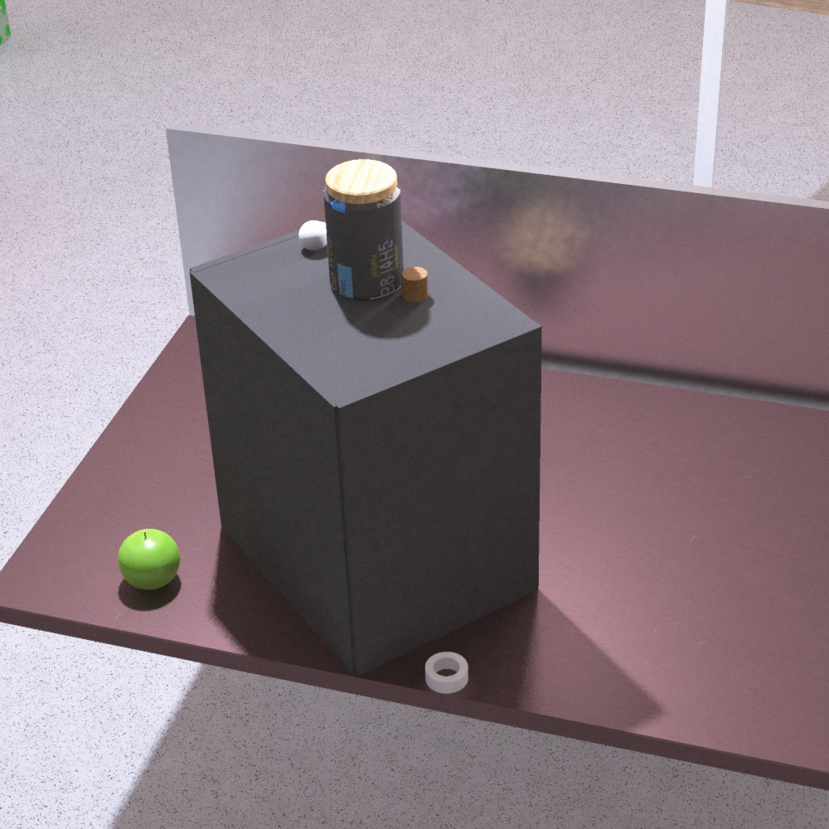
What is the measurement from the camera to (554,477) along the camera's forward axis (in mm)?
2472

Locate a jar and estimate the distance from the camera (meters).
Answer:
[364,230], 2.040 meters

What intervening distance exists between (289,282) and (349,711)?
4.004ft

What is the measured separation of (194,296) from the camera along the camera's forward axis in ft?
7.167

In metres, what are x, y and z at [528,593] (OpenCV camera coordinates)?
(0.145, 0.229, 2.283)

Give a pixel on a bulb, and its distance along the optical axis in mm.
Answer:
(313,235), 2174 mm

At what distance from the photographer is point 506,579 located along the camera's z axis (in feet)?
7.362

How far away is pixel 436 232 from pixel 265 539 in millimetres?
597

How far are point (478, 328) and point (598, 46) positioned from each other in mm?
3425

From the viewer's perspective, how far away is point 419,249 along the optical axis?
7.199ft

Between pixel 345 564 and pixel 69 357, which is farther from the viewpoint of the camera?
pixel 69 357

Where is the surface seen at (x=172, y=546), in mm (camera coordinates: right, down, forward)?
(-310, 169, 2292)

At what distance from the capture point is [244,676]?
127.21 inches

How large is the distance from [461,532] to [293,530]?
0.678 feet

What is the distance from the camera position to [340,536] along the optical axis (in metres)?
2.054

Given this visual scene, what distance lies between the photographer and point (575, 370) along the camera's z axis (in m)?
2.700

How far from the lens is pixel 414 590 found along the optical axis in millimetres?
2154

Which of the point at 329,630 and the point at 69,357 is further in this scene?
the point at 69,357
